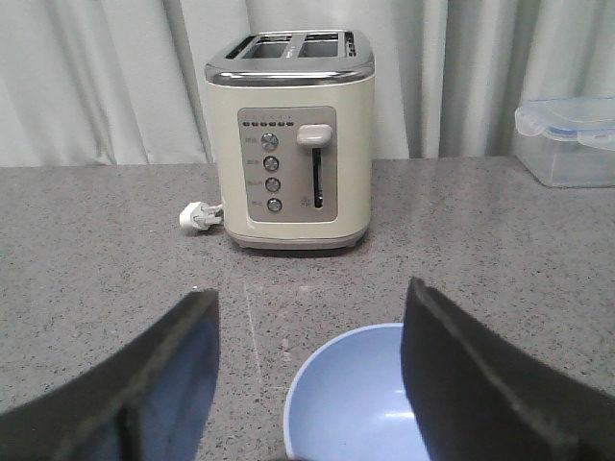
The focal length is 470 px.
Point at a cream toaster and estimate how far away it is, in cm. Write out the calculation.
Position in the image: (291, 93)
Endpoints: (210, 140), (371, 140)
Span in the image = 371 - 210 = 161 px
Physical span ~ 14.3 cm
Distance = focal length * physical span / span in the image = 470 * 14.3 / 161 = 41.7 cm
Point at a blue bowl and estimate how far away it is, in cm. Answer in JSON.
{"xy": [347, 407], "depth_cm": 29.1}
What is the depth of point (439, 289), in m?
0.417
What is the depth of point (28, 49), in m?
0.623
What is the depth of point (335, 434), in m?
0.279
